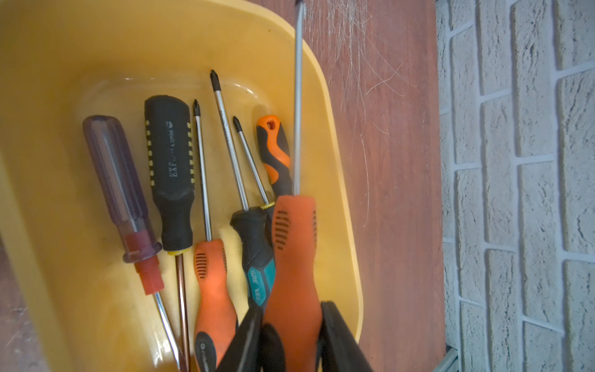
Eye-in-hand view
the black-handled screwdriver at pixel (166, 110) left/right of gripper	Left
fingertip approach distance the black-handled screwdriver at pixel (166, 110)	0.070m
hand-cam up/down offset from the gripper axis to the black-handled screwdriver at pixel (166, 110)	Up 0.072m
